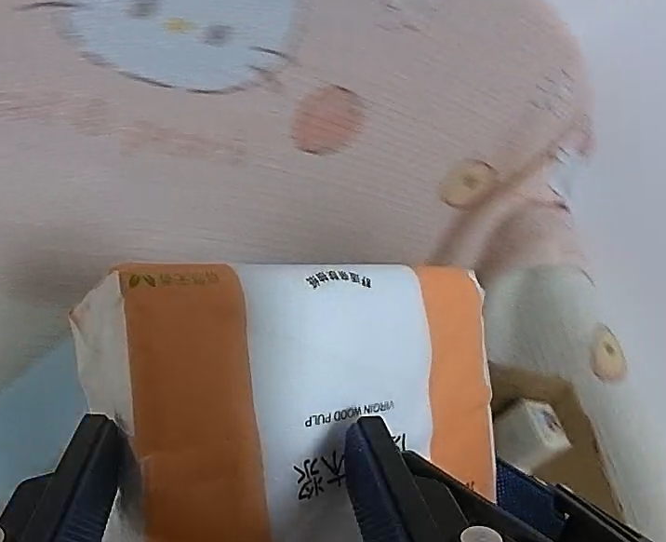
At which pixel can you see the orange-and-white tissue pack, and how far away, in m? (300,455), 0.119 m
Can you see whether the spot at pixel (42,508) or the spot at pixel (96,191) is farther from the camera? The spot at pixel (96,191), by depth.
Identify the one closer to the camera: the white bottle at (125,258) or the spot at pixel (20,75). I don't see a white bottle.
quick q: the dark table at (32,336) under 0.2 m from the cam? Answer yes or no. I don't see the dark table anywhere in the frame.
